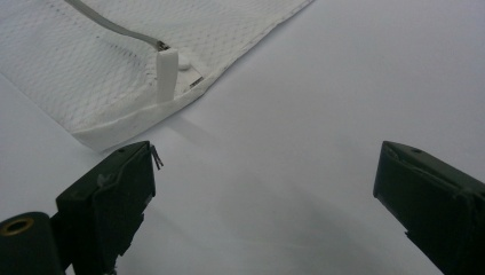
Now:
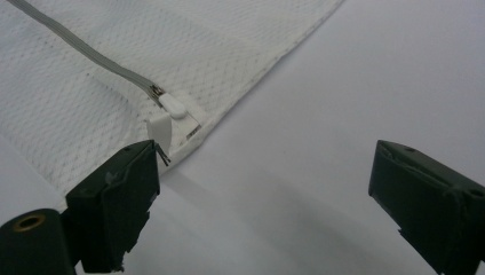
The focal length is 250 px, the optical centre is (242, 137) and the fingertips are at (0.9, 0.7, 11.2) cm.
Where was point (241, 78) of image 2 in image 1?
[240, 39]
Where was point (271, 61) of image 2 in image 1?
[269, 26]
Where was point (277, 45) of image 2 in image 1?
[274, 14]
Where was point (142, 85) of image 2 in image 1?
[149, 42]
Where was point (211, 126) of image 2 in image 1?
[212, 79]
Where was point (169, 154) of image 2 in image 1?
[174, 99]
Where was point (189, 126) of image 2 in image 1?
[192, 77]
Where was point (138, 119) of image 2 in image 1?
[146, 67]
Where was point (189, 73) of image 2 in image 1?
[193, 34]
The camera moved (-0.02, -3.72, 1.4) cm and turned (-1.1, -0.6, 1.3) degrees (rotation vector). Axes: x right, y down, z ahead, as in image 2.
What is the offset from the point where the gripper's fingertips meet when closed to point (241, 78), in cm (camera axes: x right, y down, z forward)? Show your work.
Same point in image 1: (240, 39)
Lens distortion: small
With the camera's turn undone = (240, 39) rotated by (1.1, 0.6, -1.3) degrees = (240, 33)
Parallax in y = 33 - 78 = -45 px
Pixels from centre = 33 - 137 = -104 px
Depth = (focal length × move down - pixels from centre × move ahead) / parallax = (250 × (-3.72) - (-104) × 1.4) / (-45) = (-930 - (-145.6)) / (-45) = -784.4 / (-45) = 17.4 cm
Right of the camera = (x - centre x) × depth / focal length = (241 - 242) × 17.4 / 250 = -0.1 cm
Down from the camera = (y - centre y) × depth / focal length = (78 - 137) × 17.4 / 250 = -4.1 cm
From the fingertips = (right, down, depth) - fingertips = (-0.1, -4.1, 17.4) - (0.9, 0.7, 11.2) = (-1.0, -4.8, 6.2) cm
Would closing now pinch that exact spot? no
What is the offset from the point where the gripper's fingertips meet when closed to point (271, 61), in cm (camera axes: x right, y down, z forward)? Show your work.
Same point in image 1: (269, 26)
Lens distortion: small
With the camera's turn undone = (269, 26) rotated by (1.1, 0.6, -1.3) degrees = (269, 19)
Parallax in y = 19 - 61 = -42 px
Pixels from centre = 19 - 137 = -118 px
Depth = (focal length × move down - pixels from centre × move ahead) / parallax = (250 × (-3.72) - (-118) × 1.4) / (-42) = (-930 - (-165.2)) / (-42) = -764.8 / (-42) = 18.2 cm
Right of the camera = (x - centre x) × depth / focal length = (271 - 242) × 18.2 / 250 = 2.1 cm
Down from the camera = (y - centre y) × depth / focal length = (61 - 137) × 18.2 / 250 = -5.5 cm
From the fingertips = (right, down, depth) - fingertips = (2.1, -5.5, 18.2) - (0.9, 0.7, 11.2) = (1.2, -6.2, 7.0) cm
Would closing now pinch that exact spot? no
